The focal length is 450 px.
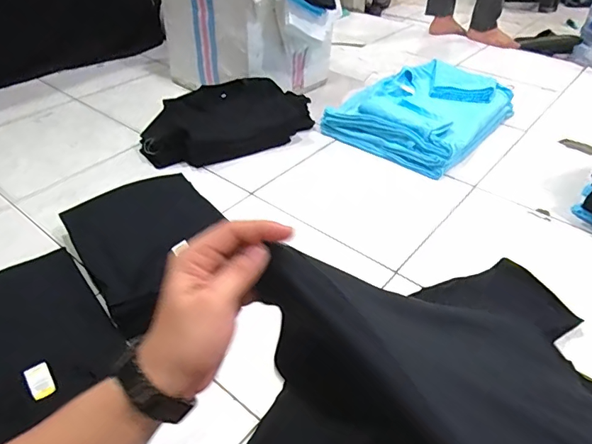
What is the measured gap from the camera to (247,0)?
1351mm

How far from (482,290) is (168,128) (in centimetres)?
90.6

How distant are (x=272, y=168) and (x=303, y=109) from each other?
29.0cm

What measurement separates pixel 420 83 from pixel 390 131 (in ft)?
1.266

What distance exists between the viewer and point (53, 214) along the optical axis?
1.095 metres

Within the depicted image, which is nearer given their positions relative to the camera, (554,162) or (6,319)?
(6,319)

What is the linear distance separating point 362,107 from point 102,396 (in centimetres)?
116.6

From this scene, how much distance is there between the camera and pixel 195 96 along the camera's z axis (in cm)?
131.6

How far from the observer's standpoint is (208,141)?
1.320 metres

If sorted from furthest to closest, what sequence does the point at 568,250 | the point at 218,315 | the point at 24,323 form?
1. the point at 568,250
2. the point at 24,323
3. the point at 218,315

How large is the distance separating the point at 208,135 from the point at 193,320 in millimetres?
1097

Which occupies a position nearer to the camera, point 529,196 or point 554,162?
point 529,196

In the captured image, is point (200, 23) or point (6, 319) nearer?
point (6, 319)

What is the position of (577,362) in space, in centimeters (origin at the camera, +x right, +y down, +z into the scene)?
(47.6, 23.7, 78.7)

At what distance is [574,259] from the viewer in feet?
3.251

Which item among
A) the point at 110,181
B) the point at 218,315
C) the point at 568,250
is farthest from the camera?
the point at 110,181

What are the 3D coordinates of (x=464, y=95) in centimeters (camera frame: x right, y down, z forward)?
(56.1, -42.4, 154.0)

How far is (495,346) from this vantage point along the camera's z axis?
551mm

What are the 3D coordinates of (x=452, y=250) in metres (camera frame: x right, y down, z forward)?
(0.339, 0.060, 0.999)

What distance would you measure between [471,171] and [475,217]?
0.233 m

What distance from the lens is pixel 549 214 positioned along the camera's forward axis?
1.137m

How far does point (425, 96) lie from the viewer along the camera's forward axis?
1518mm

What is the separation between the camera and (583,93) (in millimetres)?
1798
